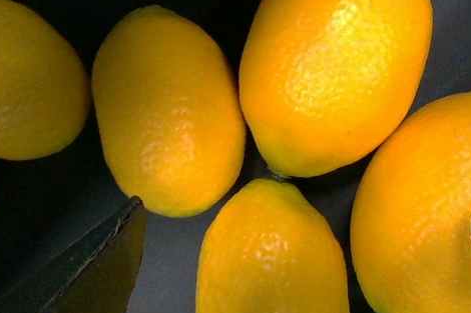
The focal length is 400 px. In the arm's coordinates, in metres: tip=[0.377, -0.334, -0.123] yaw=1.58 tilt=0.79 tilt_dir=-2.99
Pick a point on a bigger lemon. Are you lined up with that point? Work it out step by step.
Bigger lemon: pixel (460, 210)
Going straight down, the gripper lands at: (313, 217)
Gap right in the picture: about 0.043 m
Gap up in the picture: about 0.002 m
Picture right, in the arm's axes = (cos(yaw), sin(yaw)) = (cos(1.58), sin(1.58)) = (-0.009, 1.000)
Picture up, in the arm's axes = (-sin(yaw), cos(yaw)) = (-1.000, -0.009)
Move = gap right * picture right + gap up * picture up = 0.043 * (-0.009, 1.000) + 0.002 * (-1.000, -0.009) = (-0.002, 0.043) m
Goal = tip + move = (0.377, -0.334) + (-0.002, 0.043) = (0.375, -0.291) m
Length of the move = sqrt((-0.002)^2 + 0.043^2) = 0.043 m
Lined up (within 0.02 m)? 0.043 >= 0.02, so no
